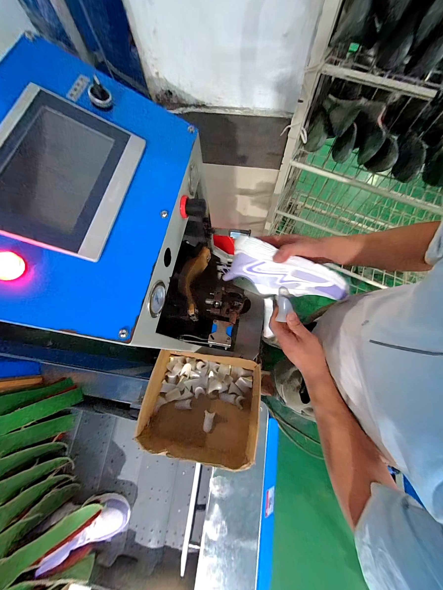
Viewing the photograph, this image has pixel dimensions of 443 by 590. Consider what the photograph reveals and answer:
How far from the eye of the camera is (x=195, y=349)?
0.613 meters

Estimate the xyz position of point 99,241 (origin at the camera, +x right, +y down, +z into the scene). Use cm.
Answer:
(-15.1, -6.7, 24.6)

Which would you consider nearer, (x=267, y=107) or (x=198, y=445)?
(x=198, y=445)

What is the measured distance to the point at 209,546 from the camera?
55.0cm

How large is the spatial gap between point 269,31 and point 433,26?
1.136 ft

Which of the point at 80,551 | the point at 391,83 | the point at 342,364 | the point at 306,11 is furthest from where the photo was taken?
the point at 80,551

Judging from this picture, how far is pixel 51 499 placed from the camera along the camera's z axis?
1.778ft

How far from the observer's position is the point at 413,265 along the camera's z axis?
39.7cm

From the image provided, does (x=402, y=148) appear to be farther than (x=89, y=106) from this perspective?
Yes

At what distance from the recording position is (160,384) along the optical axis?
63.8cm

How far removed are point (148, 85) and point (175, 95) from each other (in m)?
0.089

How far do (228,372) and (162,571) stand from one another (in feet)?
1.893

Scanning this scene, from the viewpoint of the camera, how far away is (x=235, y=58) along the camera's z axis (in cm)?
55.8

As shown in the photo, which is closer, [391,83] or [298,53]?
[391,83]

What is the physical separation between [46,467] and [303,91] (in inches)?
47.47

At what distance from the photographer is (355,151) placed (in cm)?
66.8

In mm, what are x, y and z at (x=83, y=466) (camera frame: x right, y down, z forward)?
(-435, 543, 625)

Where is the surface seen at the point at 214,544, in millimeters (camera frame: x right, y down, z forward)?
(-19, 689, 545)

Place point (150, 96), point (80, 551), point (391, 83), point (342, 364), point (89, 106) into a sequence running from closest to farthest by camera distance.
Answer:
point (89, 106)
point (342, 364)
point (391, 83)
point (80, 551)
point (150, 96)

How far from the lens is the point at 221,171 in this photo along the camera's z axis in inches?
34.98

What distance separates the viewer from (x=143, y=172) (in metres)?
0.293

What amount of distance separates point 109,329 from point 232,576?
0.773m

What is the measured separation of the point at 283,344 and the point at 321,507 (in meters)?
1.788
